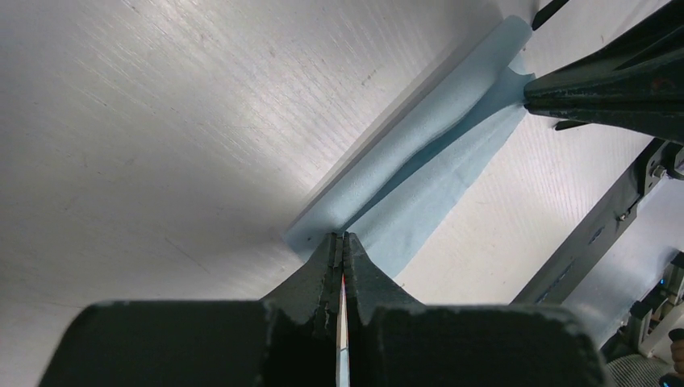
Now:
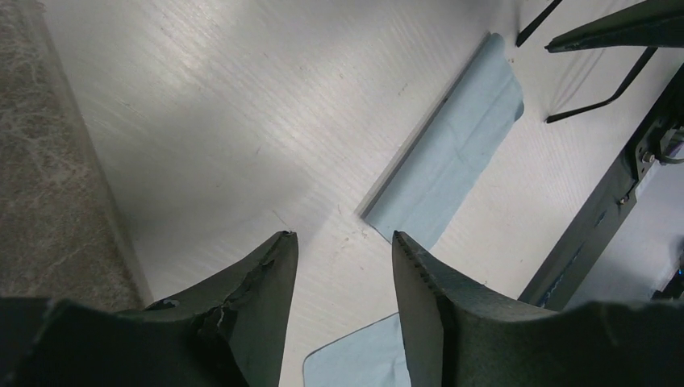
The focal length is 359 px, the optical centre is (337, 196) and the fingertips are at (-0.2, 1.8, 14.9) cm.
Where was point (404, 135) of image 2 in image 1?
[363, 140]
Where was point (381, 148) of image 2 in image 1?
[333, 157]
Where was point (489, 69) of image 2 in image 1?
[493, 59]
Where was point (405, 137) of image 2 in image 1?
[362, 142]
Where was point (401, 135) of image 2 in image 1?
[363, 140]
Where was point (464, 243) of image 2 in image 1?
[438, 267]
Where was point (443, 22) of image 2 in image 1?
out of view
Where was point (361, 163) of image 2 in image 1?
[304, 176]
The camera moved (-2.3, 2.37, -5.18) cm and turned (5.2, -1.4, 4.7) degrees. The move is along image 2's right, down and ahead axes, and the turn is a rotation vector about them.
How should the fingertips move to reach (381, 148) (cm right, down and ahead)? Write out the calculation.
Same point in image 1: (333, 157)
Lens distortion: small
Without the rotation = (333, 157) rotated by (-5.2, 1.4, -4.7) degrees = (340, 190)
Parallax in y = 190 - 148 = 42 px
Pixels from centre = 190 - 196 = -6 px
Depth = (focal length * move down - pixels from centre * move ahead) / parallax = (359 * 2.37 - (-6) * (-5.18)) / 42 = (850.83 - 31.08) / 42 = 819.75 / 42 = 19.5 cm
Right of the camera = (x - centre x) * depth / focal length = (381 - 337) * 19.5 / 359 = 2.4 cm
Down from the camera = (y - centre y) * depth / focal length = (148 - 196) * 19.5 / 359 = -2.6 cm
From the fingertips = (right, down, depth) - fingertips = (2.4, -2.6, 19.5) - (-0.2, 1.8, 14.9) = (2.6, -4.4, 4.6) cm
If I closed now, would that point be between the fingertips? no
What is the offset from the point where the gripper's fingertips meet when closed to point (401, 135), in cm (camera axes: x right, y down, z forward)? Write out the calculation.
Same point in image 1: (363, 140)
Lens distortion: small
Without the rotation = (363, 140) rotated by (-5.2, 1.4, -4.7) degrees = (368, 171)
Parallax in y = 171 - 135 = 36 px
Pixels from centre = 171 - 196 = -25 px
Depth = (focal length * move down - pixels from centre * move ahead) / parallax = (359 * 2.37 - (-25) * (-5.18)) / 36 = (850.83 - 129.5) / 36 = 721.33 / 36 = 20.0 cm
Right of the camera = (x - centre x) * depth / focal length = (401 - 337) * 20.0 / 359 = 3.6 cm
Down from the camera = (y - centre y) * depth / focal length = (135 - 196) * 20.0 / 359 = -3.4 cm
From the fingertips = (right, down, depth) - fingertips = (3.6, -3.4, 20.0) - (-0.2, 1.8, 14.9) = (3.8, -5.2, 5.1) cm
If I closed now, would that point be between the fingertips? no
